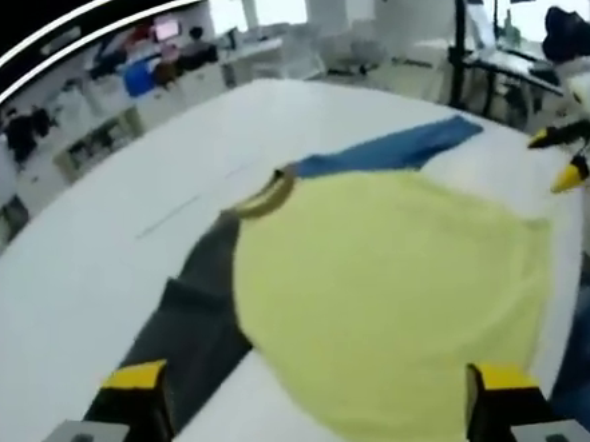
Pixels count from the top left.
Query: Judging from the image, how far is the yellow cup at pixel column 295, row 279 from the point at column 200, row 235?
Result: I can't see the yellow cup here.
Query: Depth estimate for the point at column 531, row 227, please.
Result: By my estimate, the point at column 531, row 227 is 283 mm from the camera.
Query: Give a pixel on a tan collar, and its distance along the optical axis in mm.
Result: column 264, row 195, 429 mm
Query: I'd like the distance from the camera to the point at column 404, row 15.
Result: Looking through the camera, the point at column 404, row 15 is about 3384 mm away.
